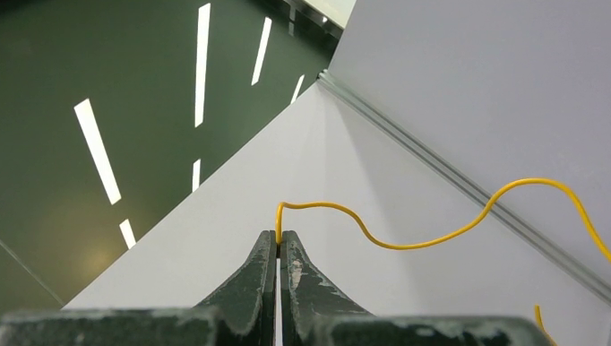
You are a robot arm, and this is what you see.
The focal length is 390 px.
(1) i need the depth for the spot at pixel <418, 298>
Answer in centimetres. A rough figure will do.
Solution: 85
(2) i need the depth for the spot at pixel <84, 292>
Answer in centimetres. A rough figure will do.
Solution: 68
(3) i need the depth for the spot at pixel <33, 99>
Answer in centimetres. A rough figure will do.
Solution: 100
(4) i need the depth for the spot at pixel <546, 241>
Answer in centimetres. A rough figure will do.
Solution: 98
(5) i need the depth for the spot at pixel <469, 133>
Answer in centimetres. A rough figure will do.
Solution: 94
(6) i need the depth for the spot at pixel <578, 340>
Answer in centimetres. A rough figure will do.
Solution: 90
